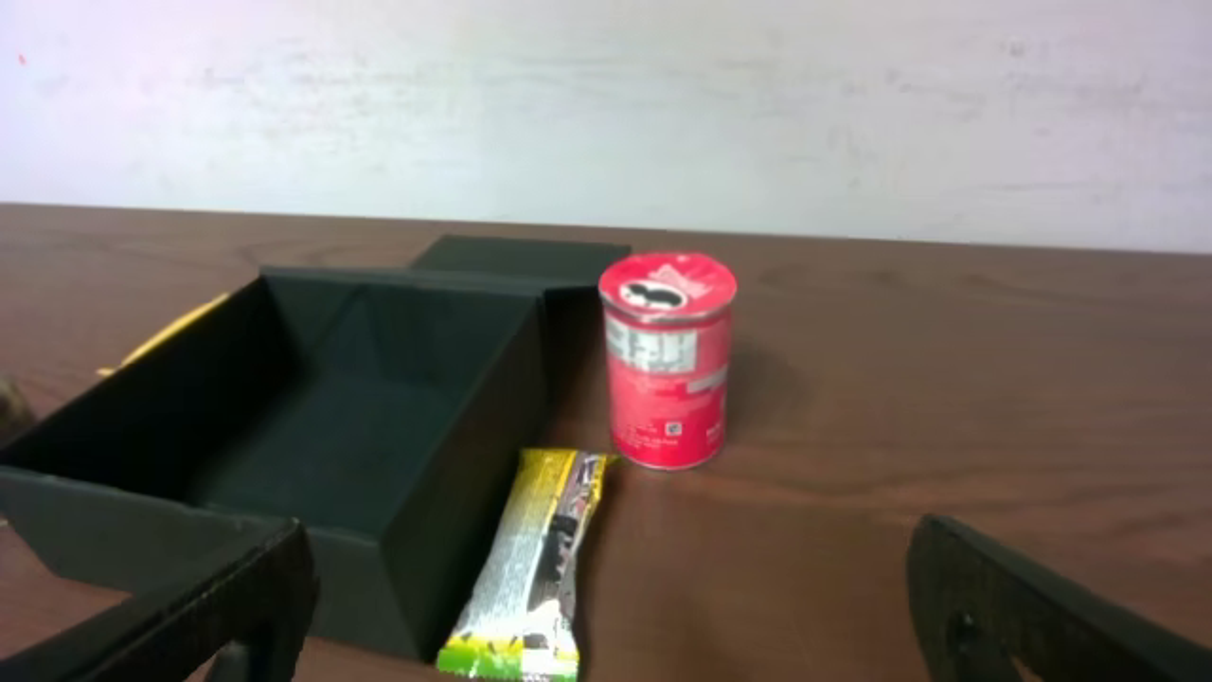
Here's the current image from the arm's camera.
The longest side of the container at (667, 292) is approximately 11.8 centimetres.
